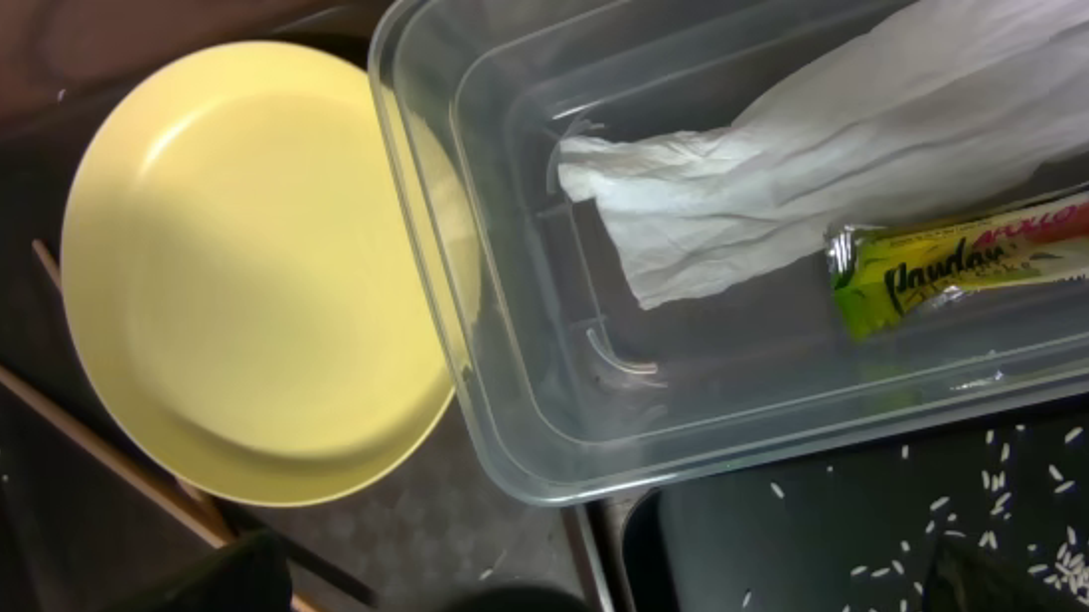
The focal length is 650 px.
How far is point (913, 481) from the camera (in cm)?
24.5
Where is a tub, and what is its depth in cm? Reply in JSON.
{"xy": [644, 388], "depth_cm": 25.3}
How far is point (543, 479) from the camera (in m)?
0.160
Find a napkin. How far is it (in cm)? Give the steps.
Location: (865, 138)
Opposite edges: (860, 37), (925, 216)
Size in the image = √((925 − 860)² + (216 − 37)²) = 190 px
Physical size ≈ 6.4 cm
Distance = focal length × physical size ÷ size in the image = 650 × 6.4 ÷ 190 = 21.9 cm
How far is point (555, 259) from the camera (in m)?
0.252
